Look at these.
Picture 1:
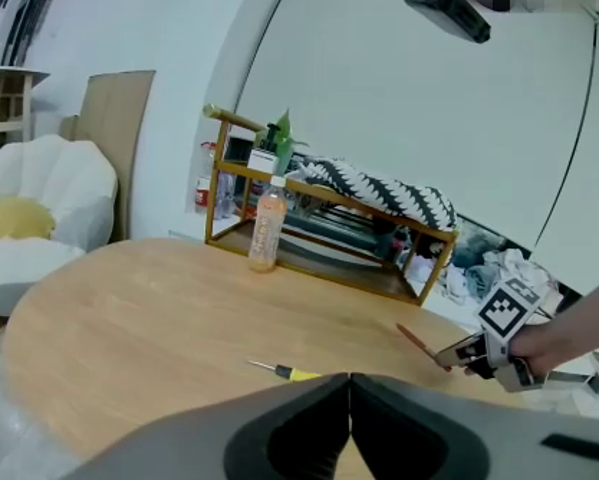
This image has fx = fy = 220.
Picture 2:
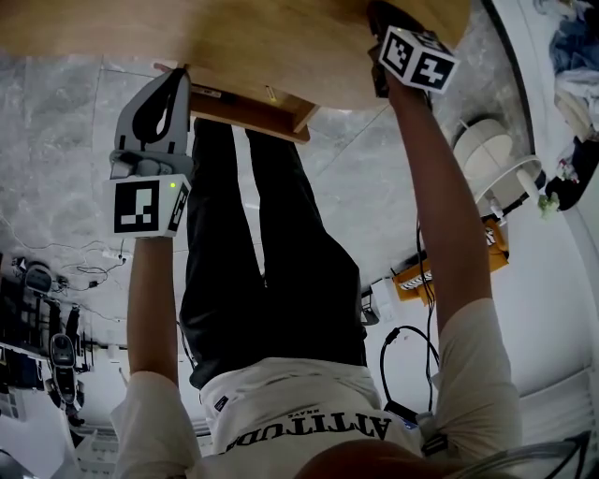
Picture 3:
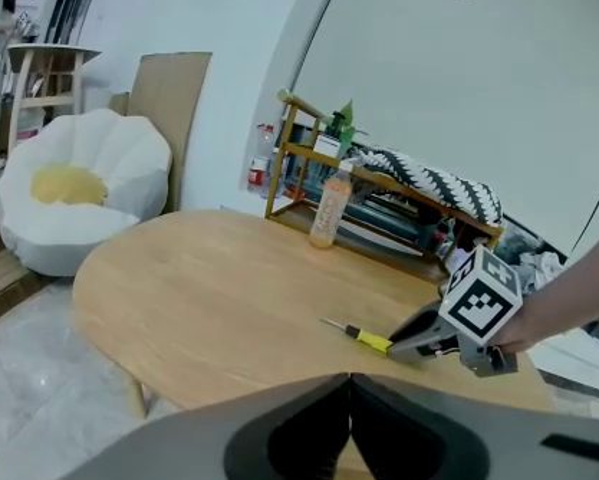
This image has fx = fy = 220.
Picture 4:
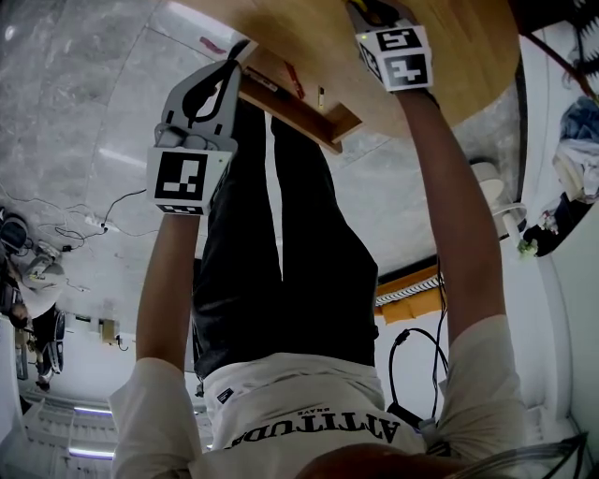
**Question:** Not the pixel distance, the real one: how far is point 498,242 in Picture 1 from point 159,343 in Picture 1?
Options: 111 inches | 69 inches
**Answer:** 69 inches

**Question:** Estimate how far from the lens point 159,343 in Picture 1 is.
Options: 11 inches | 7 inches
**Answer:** 11 inches

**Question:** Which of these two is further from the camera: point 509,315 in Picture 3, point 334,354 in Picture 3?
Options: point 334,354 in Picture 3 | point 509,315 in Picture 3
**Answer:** point 334,354 in Picture 3

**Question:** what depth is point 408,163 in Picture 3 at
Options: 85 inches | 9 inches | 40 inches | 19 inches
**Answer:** 19 inches

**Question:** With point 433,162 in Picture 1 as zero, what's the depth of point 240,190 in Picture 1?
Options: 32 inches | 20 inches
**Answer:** 20 inches

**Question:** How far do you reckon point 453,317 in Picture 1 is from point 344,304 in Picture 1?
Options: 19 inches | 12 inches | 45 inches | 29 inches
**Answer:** 29 inches

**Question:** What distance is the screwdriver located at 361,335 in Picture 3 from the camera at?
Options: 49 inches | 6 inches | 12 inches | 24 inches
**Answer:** 12 inches

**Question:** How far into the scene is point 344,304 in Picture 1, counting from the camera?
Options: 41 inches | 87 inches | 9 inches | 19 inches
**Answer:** 19 inches

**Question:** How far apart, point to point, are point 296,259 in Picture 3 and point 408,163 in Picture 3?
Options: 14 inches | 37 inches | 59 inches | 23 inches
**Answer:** 14 inches

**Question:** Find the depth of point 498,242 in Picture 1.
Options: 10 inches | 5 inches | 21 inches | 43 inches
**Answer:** 43 inches

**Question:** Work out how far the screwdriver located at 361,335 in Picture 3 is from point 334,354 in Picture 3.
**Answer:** 2 inches

